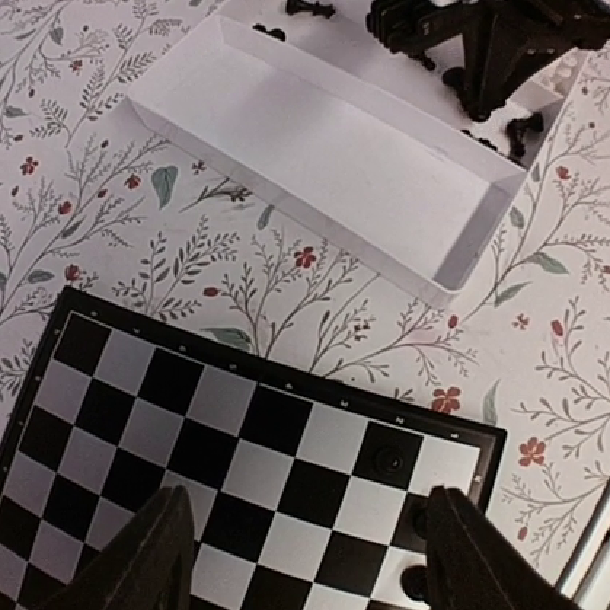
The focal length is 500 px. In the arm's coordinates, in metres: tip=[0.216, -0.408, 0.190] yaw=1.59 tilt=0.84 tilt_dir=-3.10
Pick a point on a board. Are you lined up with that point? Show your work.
Board: at (306, 470)
Going straight down, the gripper lands at: (318, 479)
Error right in the picture ~ -0.006 m
Error up in the picture ~ 0.004 m
Picture right, in the arm's axes = (cos(yaw), sin(yaw)) = (cos(1.59), sin(1.59)) = (-0.019, 1.000)
Picture up, in the arm's axes = (-sin(yaw), cos(yaw)) = (-1.000, -0.019)
Move = error right * picture right + error up * picture up = -0.006 * (-0.019, 1.000) + 0.004 * (-1.000, -0.019) = (-0.004, -0.006) m
New position = tip + move = (0.216, -0.408) + (-0.004, -0.006) = (0.212, -0.414) m
Length of the move = sqrt((-0.004)**2 + (-0.006)**2) = 0.007 m
Lined up (within 0.02 m)? 0.007 < 0.02, so yes
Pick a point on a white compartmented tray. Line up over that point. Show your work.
White compartmented tray: at (335, 128)
Going straight down, the gripper lands at: (318, 479)
Error right in the picture ~ 0.015 m
Error up in the picture ~ 0.231 m
Picture right, in the arm's axes = (cos(yaw), sin(yaw)) = (cos(1.59), sin(1.59)) = (-0.019, 1.000)
Picture up, in the arm's axes = (-sin(yaw), cos(yaw)) = (-1.000, -0.019)
Move = error right * picture right + error up * picture up = 0.015 * (-0.019, 1.000) + 0.231 * (-1.000, -0.019) = (-0.231, 0.011) m
New position = tip + move = (0.216, -0.408) + (-0.231, 0.011) = (-0.015, -0.397) m
Length of the move = sqrt((-0.231)**2 + 0.011**2) = 0.231 m
Lined up to begin with (within 0.02 m)? 0.231 >= 0.02, so no
